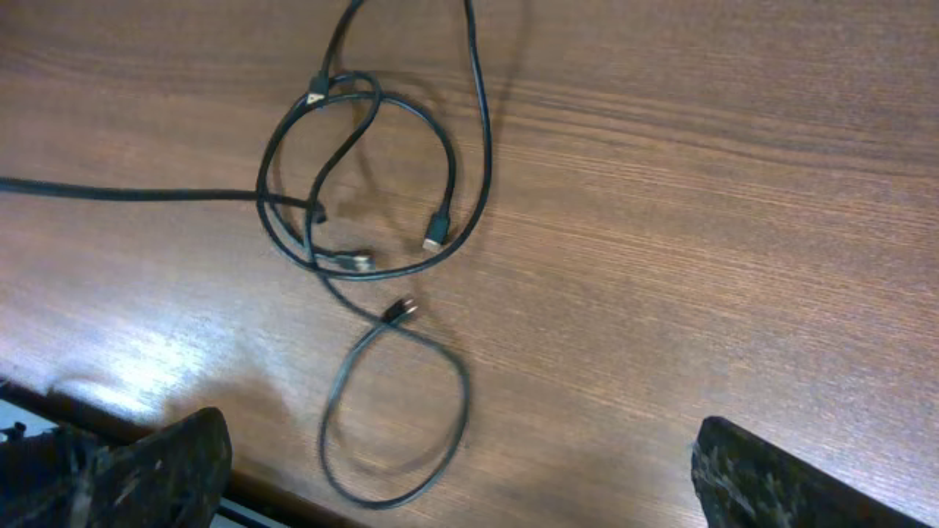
Operator: How far forward is the smaller plug at 437,228, measured from the fingertips along where the gripper points (mm)? A rough figure will do. Write numbers in words.
Robot: two hundred sixty-seven millimetres
Operator: Tell me the sideways distance I'd have to cover to line up with the smaller plug at 437,228. I need it in mm. A rough figure will do. Write numbers in words.
Robot: twenty-three millimetres left
